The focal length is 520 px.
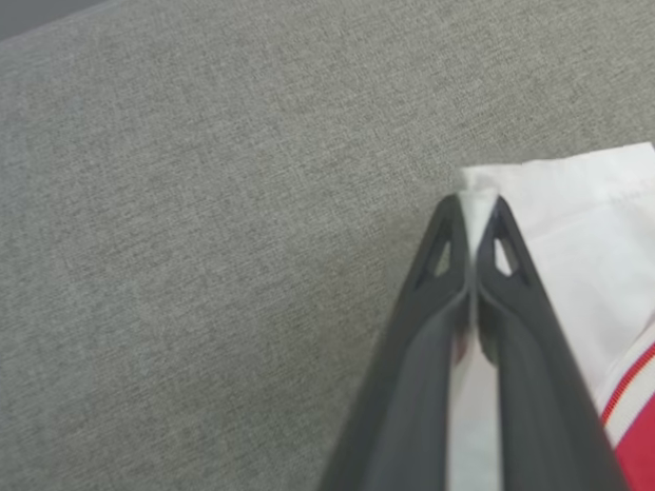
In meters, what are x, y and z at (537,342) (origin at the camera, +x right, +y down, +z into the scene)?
(0.029, 0.014, 0.070)

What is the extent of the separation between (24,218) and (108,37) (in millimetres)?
74

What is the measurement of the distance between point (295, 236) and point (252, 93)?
58 mm

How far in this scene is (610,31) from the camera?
0.609 ft

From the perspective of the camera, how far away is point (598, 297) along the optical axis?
0.537 feet

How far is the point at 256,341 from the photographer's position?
0.591 ft

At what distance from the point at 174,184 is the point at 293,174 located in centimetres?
4.0

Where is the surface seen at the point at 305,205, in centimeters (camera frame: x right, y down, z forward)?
(-0.7, -1.4, 18.6)

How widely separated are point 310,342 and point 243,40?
11.7cm

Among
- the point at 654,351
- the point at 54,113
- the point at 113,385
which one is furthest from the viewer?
the point at 54,113

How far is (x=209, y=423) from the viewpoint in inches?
7.03

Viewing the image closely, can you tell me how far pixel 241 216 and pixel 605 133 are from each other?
13.8 cm

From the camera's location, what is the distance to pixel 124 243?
0.191 m

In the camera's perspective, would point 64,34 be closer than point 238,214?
No

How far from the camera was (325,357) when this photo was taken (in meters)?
0.177

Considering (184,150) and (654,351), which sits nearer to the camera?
(654,351)

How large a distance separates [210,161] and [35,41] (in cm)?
9.1

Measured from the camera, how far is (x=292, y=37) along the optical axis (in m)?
0.202

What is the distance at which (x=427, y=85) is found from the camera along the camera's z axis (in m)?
0.189

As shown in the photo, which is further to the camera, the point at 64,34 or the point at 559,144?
the point at 64,34

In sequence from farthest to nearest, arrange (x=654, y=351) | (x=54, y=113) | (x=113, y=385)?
(x=54, y=113)
(x=113, y=385)
(x=654, y=351)

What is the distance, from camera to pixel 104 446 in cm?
18.1

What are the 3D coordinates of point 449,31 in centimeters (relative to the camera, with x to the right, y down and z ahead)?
(4.7, -8.6, 19.3)
